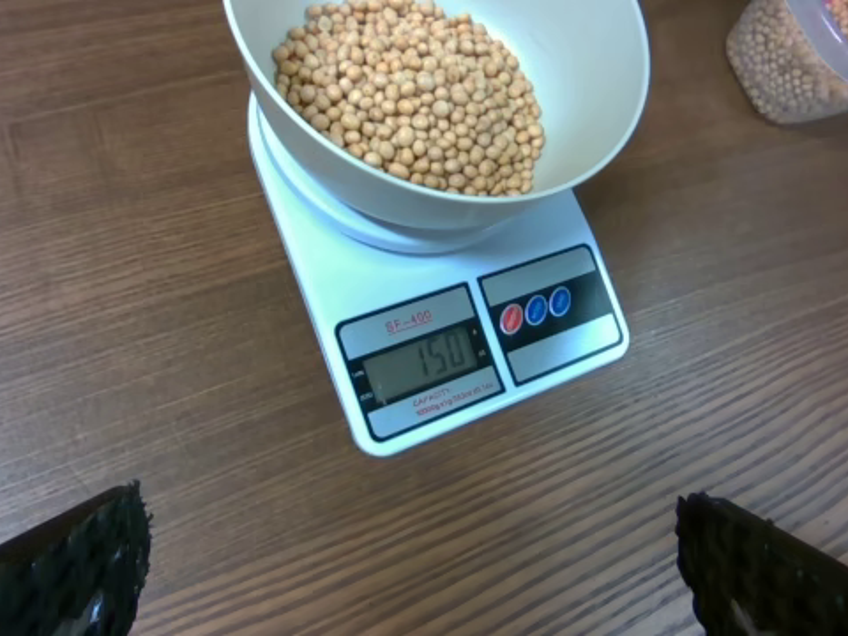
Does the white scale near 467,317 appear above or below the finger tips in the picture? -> In the picture, the white scale near 467,317 is above the finger tips.
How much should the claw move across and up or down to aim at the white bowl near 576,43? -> Move the gripper 0.07 metres right and 0.07 metres up.
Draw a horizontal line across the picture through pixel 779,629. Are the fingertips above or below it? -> The fingertips appear above pixel 779,629 in the picture.
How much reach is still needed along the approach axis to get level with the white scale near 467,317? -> Still 0.17 metres.
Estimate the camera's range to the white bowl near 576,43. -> 0.26 metres.
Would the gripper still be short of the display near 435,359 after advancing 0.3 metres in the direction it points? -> no
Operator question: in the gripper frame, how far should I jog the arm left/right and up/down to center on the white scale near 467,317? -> The sideways and vertical offset from the gripper's axis to the white scale near 467,317 is 0.02 metres right and 0.05 metres down.
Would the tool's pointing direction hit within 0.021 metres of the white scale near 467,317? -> no
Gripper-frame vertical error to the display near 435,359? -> The gripper's vertical error to the display near 435,359, expressed in its own frame, is 0.06 metres down.
